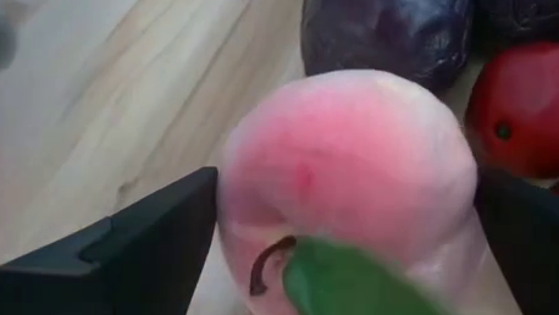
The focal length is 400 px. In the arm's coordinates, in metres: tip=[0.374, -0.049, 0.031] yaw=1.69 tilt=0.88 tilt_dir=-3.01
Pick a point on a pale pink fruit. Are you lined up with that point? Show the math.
Pale pink fruit: at (347, 173)
Spot straight below the gripper: (355, 185)
Offset right in the image: about -0.004 m
Offset up in the image: about -0.005 m, ignoring height (the point only appears above the landing spot because of the viewpoint)
Image right, in the arm's axes = (cos(yaw), sin(yaw)) = (cos(1.69), sin(1.69)) = (-0.119, 0.993)
Image up, in the arm's axes = (-sin(yaw), cos(yaw)) = (-0.993, -0.119)
Move = offset right * image right + offset up * image up = -0.004 * (-0.119, 0.993) + (-0.005) * (-0.993, -0.119) = (0.005, -0.003) m
Target = tip + move = (0.374, -0.049) + (0.005, -0.003) = (0.379, -0.052) m
Distance to move = sqrt(0.005^2 + (-0.003)^2) = 0.006 m
Lined up (within 0.02 m)? 0.006 < 0.02, so yes
